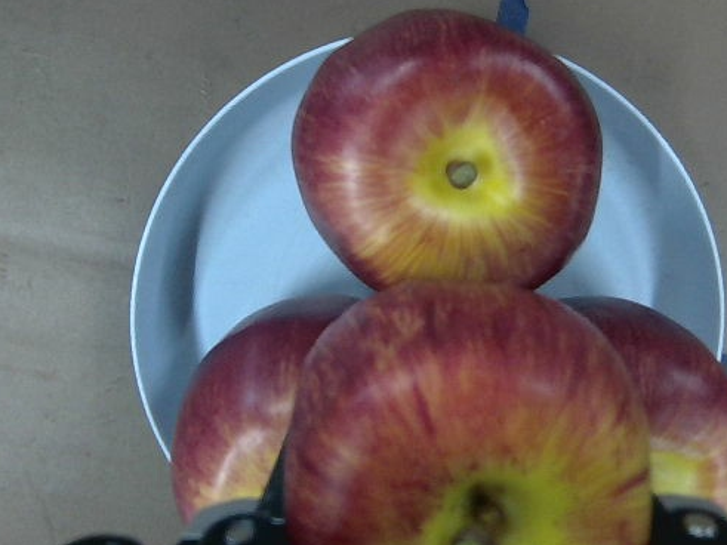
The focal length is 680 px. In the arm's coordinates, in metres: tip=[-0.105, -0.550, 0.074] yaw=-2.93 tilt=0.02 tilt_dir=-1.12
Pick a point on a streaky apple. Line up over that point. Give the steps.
Streaky apple: pixel (470, 419)
Spot straight below the gripper: (430, 366)
Offset right in the image ≈ 0.002 m
Offset up in the image ≈ 0.028 m, ignoring height (the point only appears below the landing spot because of the viewpoint)
Image right, in the arm's axes = (cos(yaw), sin(yaw)) = (cos(-2.93), sin(-2.93)) = (-0.978, -0.210)
Image up, in the arm's axes = (-sin(yaw), cos(yaw)) = (0.210, -0.978)
Move = offset right * image right + offset up * image up = 0.002 * (-0.978, -0.210) + 0.028 * (0.210, -0.978) = (0.004, -0.028) m
New position = tip + move = (-0.105, -0.550) + (0.004, -0.028) = (-0.101, -0.578) m
Distance to move = sqrt(0.004^2 + (-0.028)^2) = 0.028 m
Lined up already (within 0.02 m)? 0.028 >= 0.02, so no
